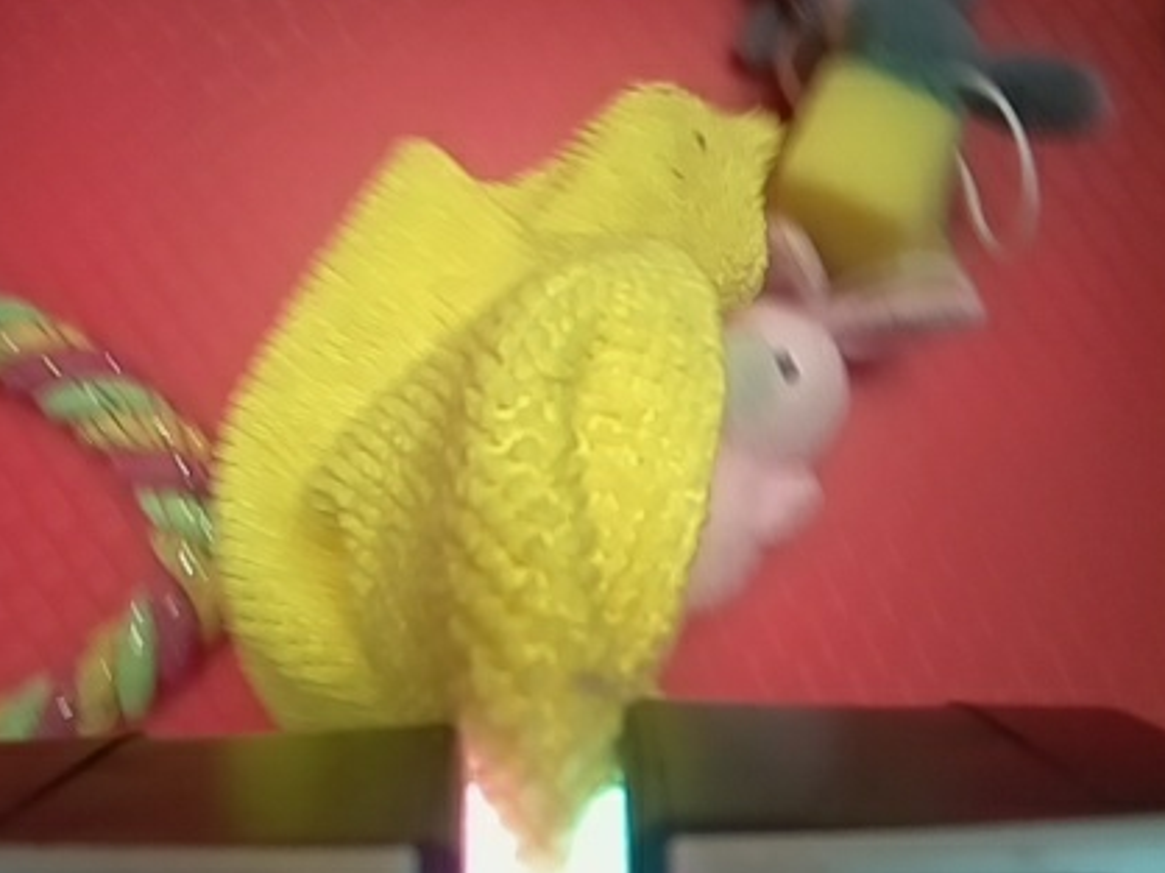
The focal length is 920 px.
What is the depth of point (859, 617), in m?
0.197
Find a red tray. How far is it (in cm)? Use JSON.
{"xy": [118, 110], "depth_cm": 19.7}
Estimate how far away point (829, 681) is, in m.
0.196
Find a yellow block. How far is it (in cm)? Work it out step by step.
Pixel: (868, 157)
Edges: (851, 271), (875, 72)
Span in pixels = sqrt((875 - 851)^2 + (271 - 72)^2) = 200 px
Physical span ≈ 4.0 cm
Distance = focal length * physical span / span in pixels = 920 * 4.0 / 200 = 18.4 cm
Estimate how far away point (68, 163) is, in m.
0.196
